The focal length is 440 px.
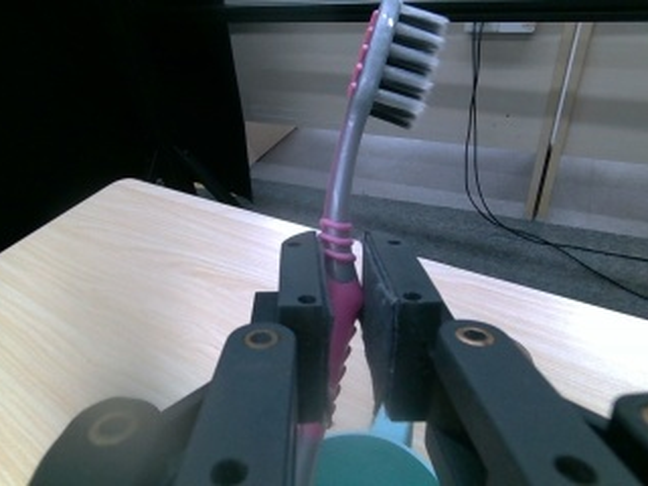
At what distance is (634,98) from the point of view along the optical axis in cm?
117.6

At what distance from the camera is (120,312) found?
41.7 cm

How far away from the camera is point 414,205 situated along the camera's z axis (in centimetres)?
169.5

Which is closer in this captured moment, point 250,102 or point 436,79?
point 436,79

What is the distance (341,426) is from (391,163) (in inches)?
65.24

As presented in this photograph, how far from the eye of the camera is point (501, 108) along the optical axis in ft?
4.381

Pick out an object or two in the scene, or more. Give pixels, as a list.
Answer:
- pink toothbrush (339, 290)

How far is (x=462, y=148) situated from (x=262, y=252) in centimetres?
141.8

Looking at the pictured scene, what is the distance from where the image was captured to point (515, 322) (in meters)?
0.361

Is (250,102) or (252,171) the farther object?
(252,171)

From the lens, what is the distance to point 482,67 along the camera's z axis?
4.217 ft

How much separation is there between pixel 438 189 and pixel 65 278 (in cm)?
145.2

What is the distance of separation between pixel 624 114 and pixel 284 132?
143.3 cm

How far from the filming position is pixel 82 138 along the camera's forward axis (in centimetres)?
118.7

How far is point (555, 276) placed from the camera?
52.52 inches

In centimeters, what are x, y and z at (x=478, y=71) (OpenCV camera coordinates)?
(44.7, -49.6, 129.4)

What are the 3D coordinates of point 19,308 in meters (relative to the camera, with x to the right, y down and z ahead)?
(-0.316, 0.068, 0.437)

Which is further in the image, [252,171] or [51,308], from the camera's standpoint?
[252,171]
